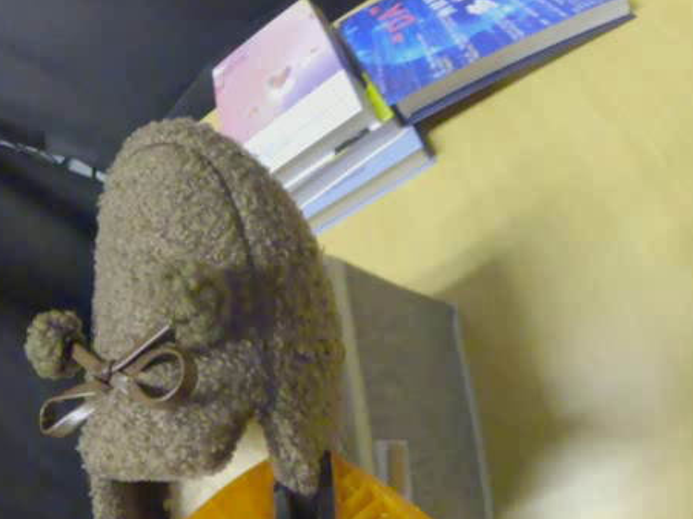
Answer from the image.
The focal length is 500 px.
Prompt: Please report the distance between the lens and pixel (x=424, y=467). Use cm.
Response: approximately 25.4 cm

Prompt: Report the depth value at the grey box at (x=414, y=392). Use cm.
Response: approximately 27.7 cm

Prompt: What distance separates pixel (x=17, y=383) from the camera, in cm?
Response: approximately 64.9 cm

